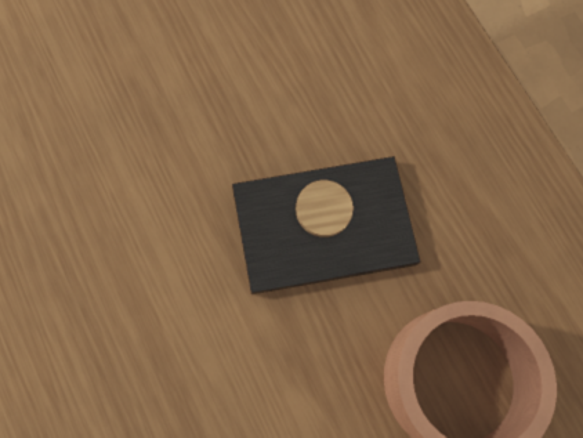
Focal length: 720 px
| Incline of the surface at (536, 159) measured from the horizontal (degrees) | 0 |
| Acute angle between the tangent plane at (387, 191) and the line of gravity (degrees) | 90 |
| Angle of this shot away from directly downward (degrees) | 13 |
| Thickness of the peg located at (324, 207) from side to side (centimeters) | 3.8 |
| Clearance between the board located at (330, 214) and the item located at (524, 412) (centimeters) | 3.2 |
